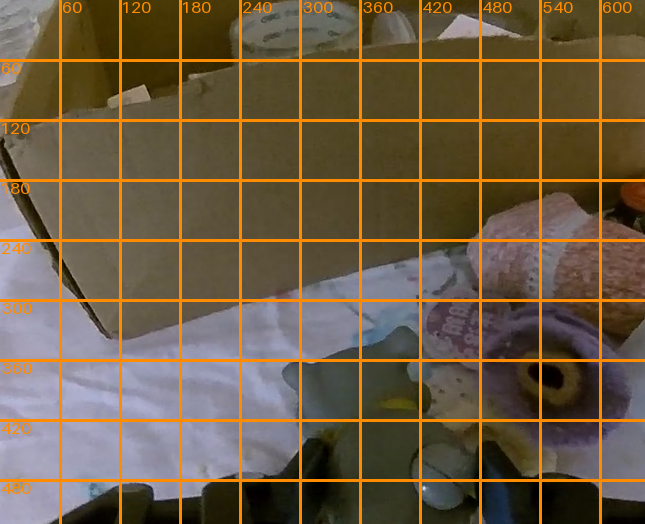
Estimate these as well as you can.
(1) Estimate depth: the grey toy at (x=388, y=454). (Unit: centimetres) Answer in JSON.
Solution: {"result_cm": 12.2}
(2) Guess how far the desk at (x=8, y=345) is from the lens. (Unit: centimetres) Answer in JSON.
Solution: {"result_cm": 22.0}
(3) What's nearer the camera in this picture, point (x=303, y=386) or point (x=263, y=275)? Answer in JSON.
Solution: {"result": "point (x=303, y=386)"}
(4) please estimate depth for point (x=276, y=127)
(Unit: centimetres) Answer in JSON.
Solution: {"result_cm": 16.4}
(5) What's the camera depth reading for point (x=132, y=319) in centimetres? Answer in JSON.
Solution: {"result_cm": 21.1}
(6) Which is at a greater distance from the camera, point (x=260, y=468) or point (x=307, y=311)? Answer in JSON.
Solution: {"result": "point (x=307, y=311)"}
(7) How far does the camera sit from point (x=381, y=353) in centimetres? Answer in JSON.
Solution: {"result_cm": 15.6}
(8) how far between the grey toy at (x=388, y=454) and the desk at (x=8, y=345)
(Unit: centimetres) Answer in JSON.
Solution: {"result_cm": 19.0}
